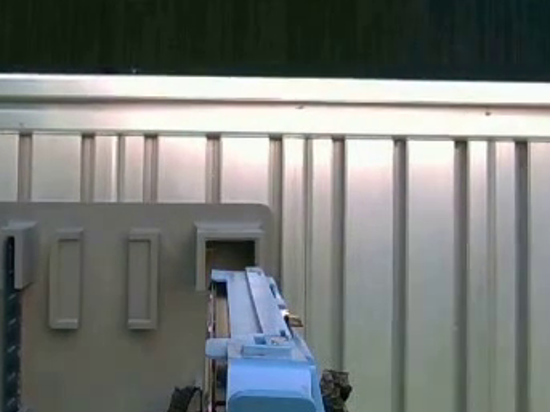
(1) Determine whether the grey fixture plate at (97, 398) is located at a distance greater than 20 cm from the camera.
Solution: yes
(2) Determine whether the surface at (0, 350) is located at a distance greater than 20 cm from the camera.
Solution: yes
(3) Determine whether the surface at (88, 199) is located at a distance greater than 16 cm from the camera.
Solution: yes
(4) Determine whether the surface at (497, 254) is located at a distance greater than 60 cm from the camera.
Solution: no
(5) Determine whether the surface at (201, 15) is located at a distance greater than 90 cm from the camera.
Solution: yes
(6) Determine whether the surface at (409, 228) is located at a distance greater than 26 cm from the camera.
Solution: yes
